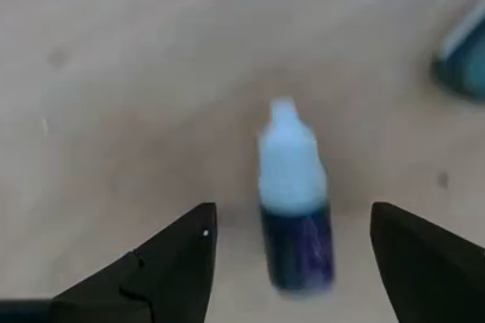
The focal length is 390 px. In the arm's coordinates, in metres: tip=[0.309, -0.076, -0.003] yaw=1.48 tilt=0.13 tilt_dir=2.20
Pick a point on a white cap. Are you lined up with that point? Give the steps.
White cap: at (291, 172)
Going straight down, the gripper lands at: (292, 215)
Offset right in the image ≈ -0.001 m
Offset up in the image ≈ 0.014 m
Image right, in the arm's axes = (cos(yaw), sin(yaw)) = (cos(1.48), sin(1.48)) = (0.091, 0.996)
Image up, in the arm's axes = (-sin(yaw), cos(yaw)) = (-0.996, 0.091)
Move = offset right × image right + offset up × image up = -0.001 × (0.091, 0.996) + 0.014 × (-0.996, 0.091) = (-0.014, 0.000) m
Target = tip + move = (0.309, -0.076) + (-0.014, 0.000) = (0.295, -0.076) m
Length of the move = √((-0.014)² + 0.000²) = 0.014 m
Lined up (within 0.02 m)? 0.014 < 0.02, so yes
